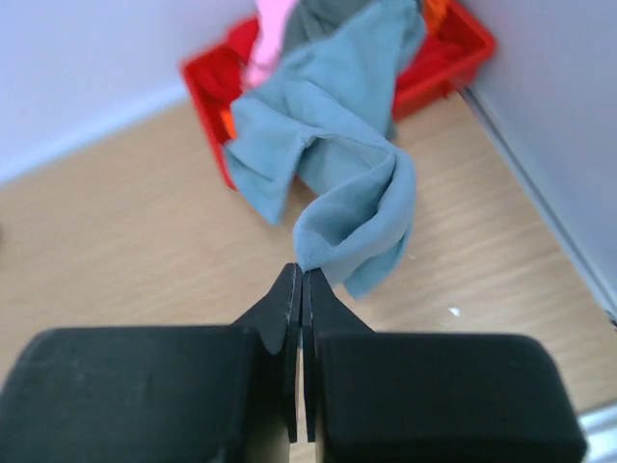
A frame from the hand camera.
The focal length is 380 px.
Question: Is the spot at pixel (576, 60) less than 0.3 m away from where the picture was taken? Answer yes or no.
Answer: no

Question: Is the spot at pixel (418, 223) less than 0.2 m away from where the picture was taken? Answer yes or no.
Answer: no

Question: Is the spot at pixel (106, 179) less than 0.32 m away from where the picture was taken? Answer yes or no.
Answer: no

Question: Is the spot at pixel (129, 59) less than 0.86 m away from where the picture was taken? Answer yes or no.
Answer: yes

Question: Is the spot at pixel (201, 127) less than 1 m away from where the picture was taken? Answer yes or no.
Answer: yes

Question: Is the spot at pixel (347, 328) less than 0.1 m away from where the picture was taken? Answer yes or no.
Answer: yes

